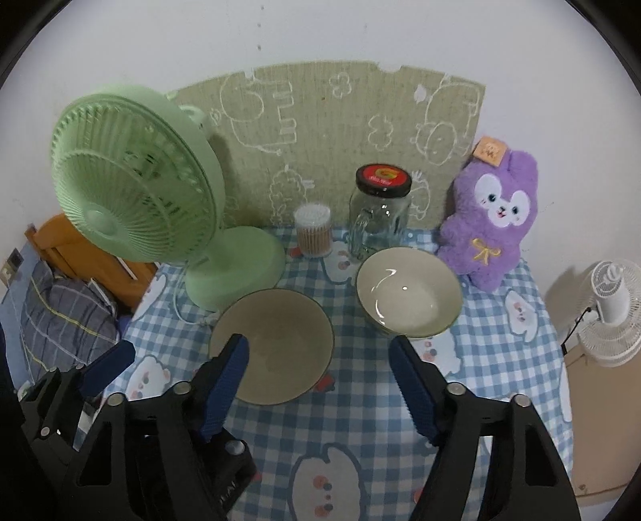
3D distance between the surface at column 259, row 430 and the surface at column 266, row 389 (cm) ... 6.8
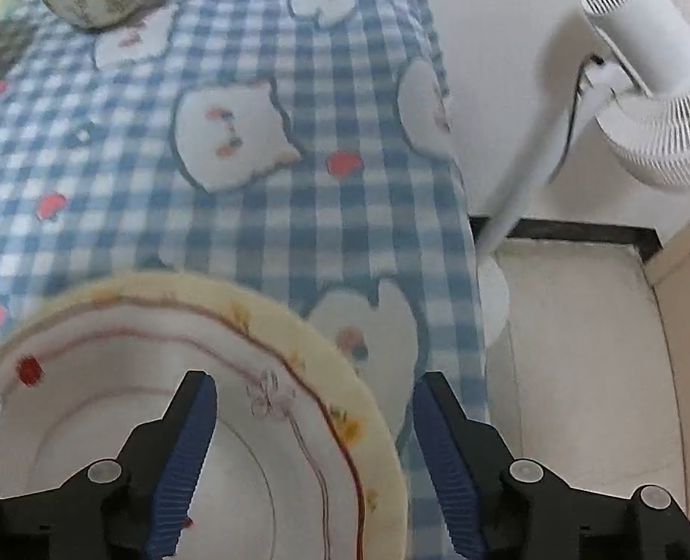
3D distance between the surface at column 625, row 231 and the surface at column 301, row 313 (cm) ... 118.9
